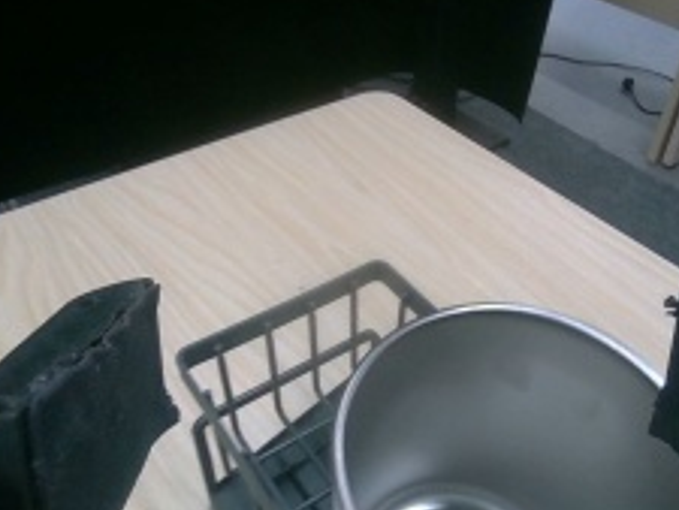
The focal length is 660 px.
Point to the steel cup, then give the depth in cm. (Use "NOT_FOUND" if it's out of view.)
<520, 481>, 21.1 centimeters

